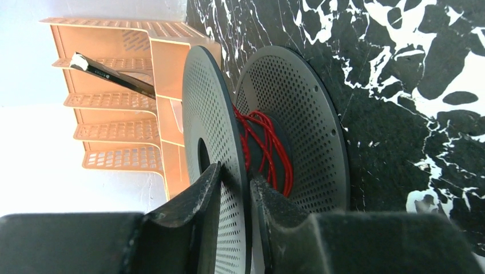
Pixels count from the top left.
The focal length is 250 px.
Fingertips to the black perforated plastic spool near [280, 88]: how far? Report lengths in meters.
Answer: 0.080
